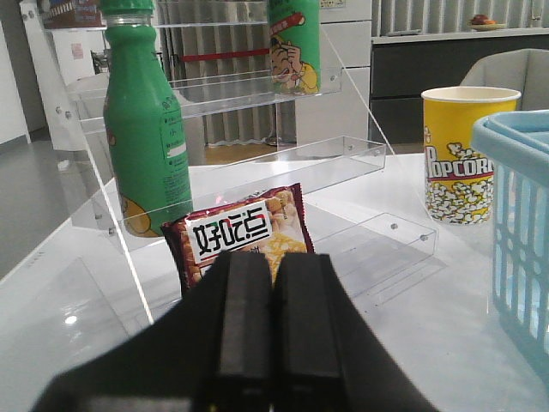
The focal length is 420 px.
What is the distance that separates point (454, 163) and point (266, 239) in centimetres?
31.0

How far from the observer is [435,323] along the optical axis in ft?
1.32

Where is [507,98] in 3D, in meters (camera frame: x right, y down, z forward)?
(0.284, -0.108, 0.519)

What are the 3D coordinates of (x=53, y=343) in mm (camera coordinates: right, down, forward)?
(-212, 150, 406)

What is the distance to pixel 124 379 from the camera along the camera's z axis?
6.2cm

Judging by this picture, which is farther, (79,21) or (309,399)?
(79,21)

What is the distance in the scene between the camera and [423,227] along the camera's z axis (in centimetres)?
58.9

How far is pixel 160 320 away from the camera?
8.0 centimetres

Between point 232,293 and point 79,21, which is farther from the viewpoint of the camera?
point 79,21

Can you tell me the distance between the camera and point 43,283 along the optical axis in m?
0.51

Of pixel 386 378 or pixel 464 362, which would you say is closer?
pixel 386 378

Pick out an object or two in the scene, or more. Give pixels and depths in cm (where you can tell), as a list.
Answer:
- clear acrylic shelf [283, 97]
- maroon-edged cracker packet [244, 236]: 37.4 cm
- yellow popcorn cup [464, 154]: 54.7 cm
- green plastic bottle [147, 129]: 35.1 cm

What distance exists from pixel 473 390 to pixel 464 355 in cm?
3.8

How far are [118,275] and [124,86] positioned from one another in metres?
0.27

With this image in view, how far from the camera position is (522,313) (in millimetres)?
349

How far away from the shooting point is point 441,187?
58.5cm

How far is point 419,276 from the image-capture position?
1.569ft

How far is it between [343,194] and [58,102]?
18.16 inches
